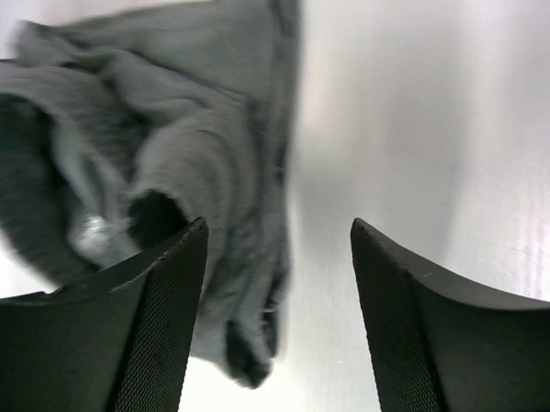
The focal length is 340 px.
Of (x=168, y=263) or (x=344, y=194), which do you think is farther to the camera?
(x=344, y=194)

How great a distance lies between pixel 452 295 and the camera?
63 millimetres

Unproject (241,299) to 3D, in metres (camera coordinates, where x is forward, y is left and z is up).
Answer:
(0.208, 0.025, -0.063)

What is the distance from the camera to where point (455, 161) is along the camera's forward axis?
169 mm

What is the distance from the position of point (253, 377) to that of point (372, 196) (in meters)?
0.142

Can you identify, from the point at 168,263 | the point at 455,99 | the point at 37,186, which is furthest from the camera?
the point at 37,186

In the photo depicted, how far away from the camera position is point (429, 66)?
0.172 meters

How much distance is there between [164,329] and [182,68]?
204 millimetres

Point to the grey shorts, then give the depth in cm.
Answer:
[172,172], 15.9 cm

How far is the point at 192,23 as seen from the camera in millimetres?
227

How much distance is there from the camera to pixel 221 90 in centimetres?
22.4

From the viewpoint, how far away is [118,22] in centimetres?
26.0

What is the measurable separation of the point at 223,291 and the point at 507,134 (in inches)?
7.10

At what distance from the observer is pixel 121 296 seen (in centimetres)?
6.9

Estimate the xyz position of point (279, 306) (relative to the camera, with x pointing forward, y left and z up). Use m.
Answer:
(0.220, 0.001, -0.072)

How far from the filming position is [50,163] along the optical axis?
240 mm

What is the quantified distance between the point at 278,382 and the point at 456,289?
0.661ft

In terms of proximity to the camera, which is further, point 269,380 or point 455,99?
point 269,380
